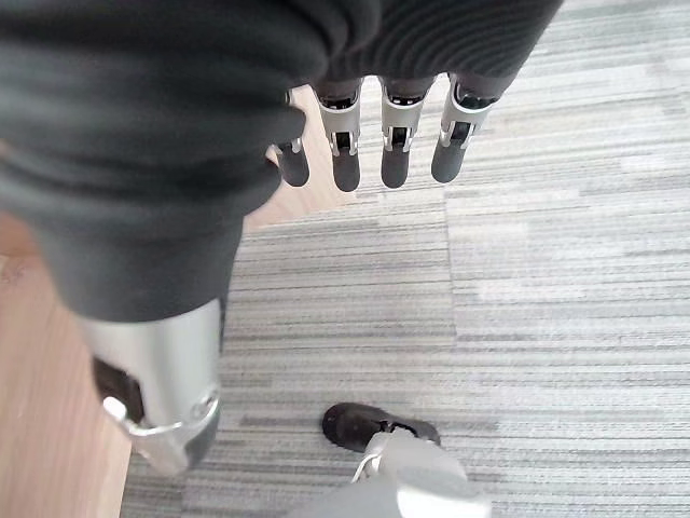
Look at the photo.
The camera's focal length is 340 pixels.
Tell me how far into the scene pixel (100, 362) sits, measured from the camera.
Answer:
63 mm from the camera.
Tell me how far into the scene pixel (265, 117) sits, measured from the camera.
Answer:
55 mm from the camera.
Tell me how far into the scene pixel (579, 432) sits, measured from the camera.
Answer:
482 mm from the camera.
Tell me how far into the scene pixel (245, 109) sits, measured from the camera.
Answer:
51 mm from the camera.
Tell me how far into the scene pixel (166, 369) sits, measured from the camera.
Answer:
64 mm from the camera.
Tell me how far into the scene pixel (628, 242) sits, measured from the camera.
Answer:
535 mm from the camera.
